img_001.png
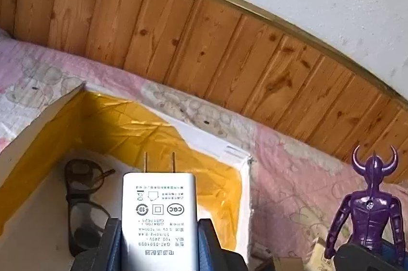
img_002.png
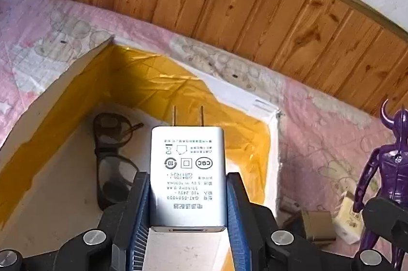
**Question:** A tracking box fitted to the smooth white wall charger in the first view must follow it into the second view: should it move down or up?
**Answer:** up

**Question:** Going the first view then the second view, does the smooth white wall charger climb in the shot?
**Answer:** yes

